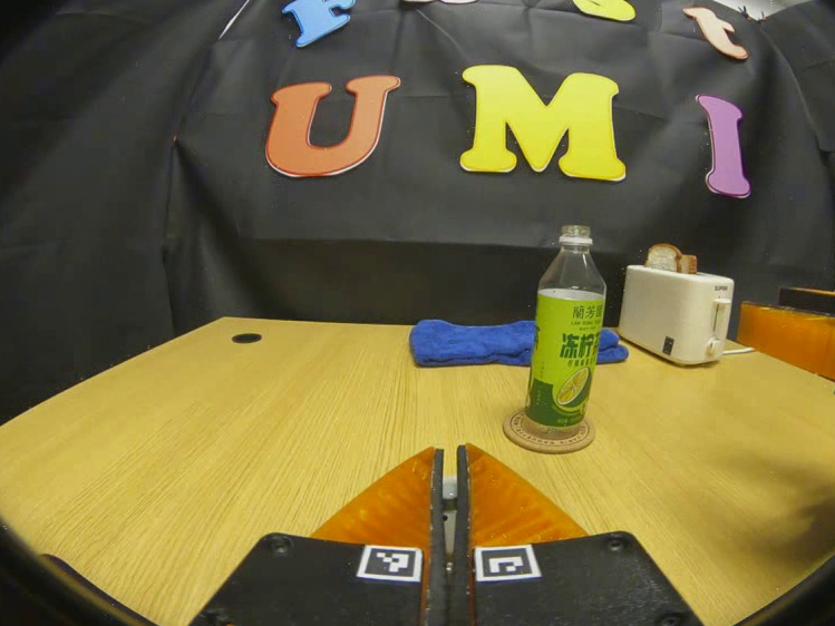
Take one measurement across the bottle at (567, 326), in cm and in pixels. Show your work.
Actual size ≈ 5.4 cm
Endpoints: (535, 323), (600, 330)
Size in the image = √((600 − 535)² + (330 − 323)²) = 65 px
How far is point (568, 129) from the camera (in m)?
0.624
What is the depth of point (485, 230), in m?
0.668
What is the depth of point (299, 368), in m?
0.455
